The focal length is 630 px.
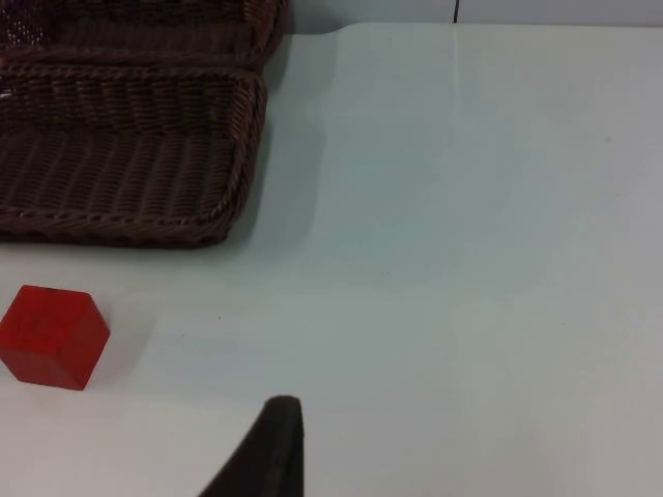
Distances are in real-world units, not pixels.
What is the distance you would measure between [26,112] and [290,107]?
9.64 inches

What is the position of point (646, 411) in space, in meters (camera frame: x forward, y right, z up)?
(0.411, 0.204, -0.094)

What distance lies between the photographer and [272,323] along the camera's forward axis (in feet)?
1.520

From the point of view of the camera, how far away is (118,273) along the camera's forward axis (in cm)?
49.7

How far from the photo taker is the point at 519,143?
0.583 metres

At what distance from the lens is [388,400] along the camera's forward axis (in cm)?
42.1

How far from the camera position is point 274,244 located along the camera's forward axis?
0.512 metres

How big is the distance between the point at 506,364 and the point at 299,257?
0.579 feet

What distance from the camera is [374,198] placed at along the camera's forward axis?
0.543 m

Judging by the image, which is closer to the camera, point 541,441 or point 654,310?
point 541,441

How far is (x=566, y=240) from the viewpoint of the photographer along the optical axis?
50.6cm

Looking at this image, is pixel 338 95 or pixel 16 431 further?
pixel 338 95

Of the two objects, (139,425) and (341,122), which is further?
(341,122)

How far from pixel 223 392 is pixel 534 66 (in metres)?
0.469

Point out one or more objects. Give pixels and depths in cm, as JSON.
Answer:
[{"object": "red cube", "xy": [53, 338], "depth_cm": 40.3}]

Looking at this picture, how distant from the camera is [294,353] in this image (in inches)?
17.56

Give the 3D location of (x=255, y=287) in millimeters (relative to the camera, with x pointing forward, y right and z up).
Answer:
(485, -57, -16)

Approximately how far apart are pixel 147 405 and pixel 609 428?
11.81 inches
